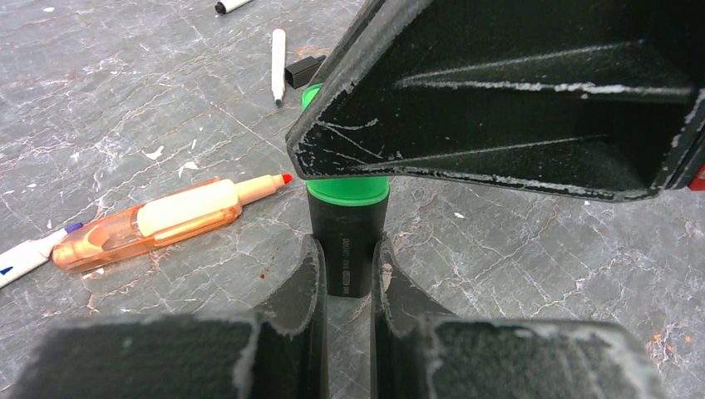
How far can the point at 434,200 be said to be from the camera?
0.21 m

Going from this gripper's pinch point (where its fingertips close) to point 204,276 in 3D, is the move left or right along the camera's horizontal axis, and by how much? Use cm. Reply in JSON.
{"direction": "left", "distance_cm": 7.3}

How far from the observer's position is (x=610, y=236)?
7.85 inches

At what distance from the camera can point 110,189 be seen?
0.20 meters

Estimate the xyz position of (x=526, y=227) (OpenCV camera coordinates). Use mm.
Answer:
(94, 15, 200)

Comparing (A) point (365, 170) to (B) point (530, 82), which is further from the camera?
(A) point (365, 170)

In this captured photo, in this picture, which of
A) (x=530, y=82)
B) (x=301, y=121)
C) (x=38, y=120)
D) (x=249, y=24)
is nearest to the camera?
(x=530, y=82)

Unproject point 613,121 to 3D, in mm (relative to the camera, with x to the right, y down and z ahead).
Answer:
(51, -16, 71)

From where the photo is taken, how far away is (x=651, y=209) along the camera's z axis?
21.1 cm

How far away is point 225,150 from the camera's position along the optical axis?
221 millimetres

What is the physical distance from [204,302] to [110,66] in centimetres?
20.3

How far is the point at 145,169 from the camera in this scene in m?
0.21

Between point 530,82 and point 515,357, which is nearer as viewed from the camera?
point 515,357

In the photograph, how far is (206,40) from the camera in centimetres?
28.3

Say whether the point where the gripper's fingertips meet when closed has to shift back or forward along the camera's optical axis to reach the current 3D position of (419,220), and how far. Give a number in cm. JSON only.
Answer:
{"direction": "forward", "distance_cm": 5.0}

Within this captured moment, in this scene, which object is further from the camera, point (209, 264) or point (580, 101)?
point (209, 264)

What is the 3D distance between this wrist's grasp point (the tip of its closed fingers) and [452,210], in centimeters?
7.9

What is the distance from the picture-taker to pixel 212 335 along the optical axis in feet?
0.11

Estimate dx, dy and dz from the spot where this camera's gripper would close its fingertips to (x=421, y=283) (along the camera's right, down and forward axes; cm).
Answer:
(3.3, 2.3, 2.9)

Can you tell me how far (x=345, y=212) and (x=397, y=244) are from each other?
0.08 meters

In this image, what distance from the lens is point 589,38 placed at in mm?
62

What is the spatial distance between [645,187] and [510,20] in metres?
0.04

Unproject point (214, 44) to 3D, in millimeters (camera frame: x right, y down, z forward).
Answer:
(-113, -123, 281)

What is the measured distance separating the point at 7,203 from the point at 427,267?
0.744 feet

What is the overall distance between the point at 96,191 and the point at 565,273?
0.846 feet

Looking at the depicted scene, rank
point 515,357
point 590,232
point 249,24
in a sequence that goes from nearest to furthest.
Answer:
point 515,357
point 590,232
point 249,24

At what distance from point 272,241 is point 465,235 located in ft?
0.34
